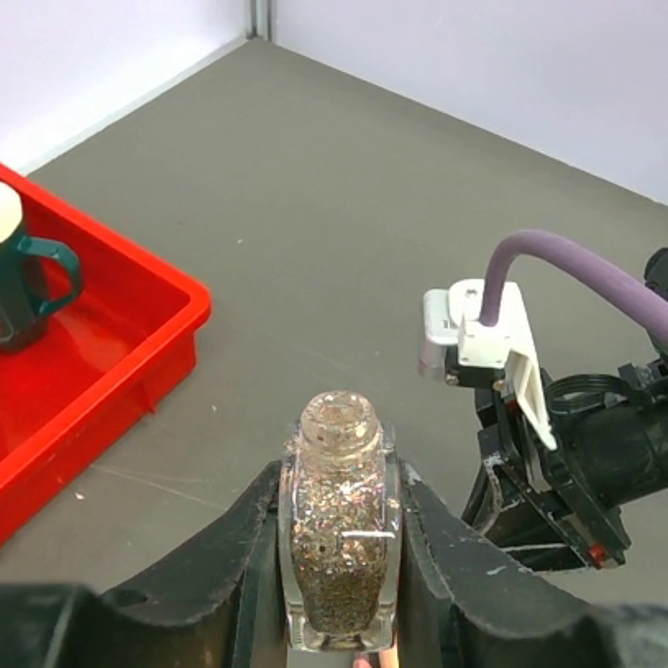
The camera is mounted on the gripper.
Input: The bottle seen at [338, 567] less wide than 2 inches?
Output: yes
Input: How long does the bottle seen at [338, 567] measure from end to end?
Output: 1.8 inches
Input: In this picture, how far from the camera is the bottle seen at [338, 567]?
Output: 4.1 inches
